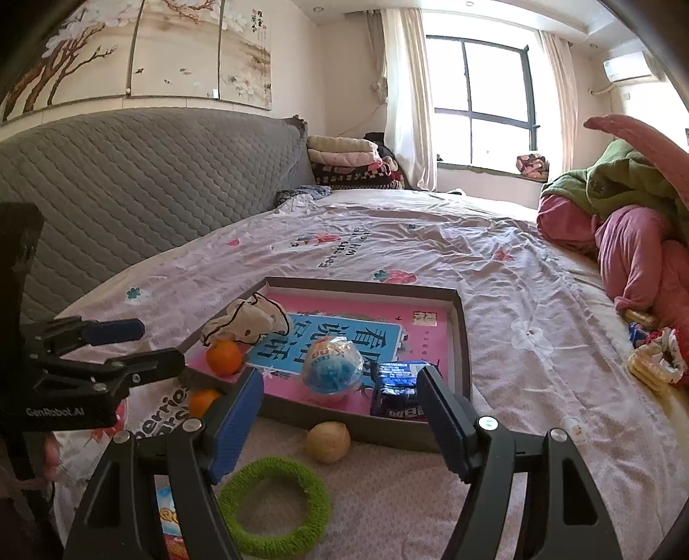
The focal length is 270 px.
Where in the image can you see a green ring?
(319, 504)

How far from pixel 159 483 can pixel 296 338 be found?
0.229 m

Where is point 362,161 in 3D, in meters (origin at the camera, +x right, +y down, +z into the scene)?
(0.148, -1.009, 1.716)

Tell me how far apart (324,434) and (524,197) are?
10.136 feet

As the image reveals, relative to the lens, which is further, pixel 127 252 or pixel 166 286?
pixel 127 252

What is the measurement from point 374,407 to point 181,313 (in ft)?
1.138

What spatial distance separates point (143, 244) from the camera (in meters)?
0.648

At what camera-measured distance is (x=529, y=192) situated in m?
2.153

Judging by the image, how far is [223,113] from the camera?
94.0 cm

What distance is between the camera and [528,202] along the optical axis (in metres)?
2.208

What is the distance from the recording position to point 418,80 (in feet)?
5.976

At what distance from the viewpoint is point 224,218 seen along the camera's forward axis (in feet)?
3.284

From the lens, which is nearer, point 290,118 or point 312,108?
point 290,118

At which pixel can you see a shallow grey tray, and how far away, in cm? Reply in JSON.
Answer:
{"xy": [362, 287], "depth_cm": 38.6}

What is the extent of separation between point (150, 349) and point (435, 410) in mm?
367

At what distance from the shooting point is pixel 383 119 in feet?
7.315

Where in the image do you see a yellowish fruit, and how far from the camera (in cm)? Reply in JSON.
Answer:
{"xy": [328, 442], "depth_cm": 16.7}

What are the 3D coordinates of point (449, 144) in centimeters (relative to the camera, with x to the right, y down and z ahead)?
(135.9, -199.3, 271.4)

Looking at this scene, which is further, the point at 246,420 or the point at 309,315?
the point at 309,315

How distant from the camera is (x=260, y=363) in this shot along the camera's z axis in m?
0.281
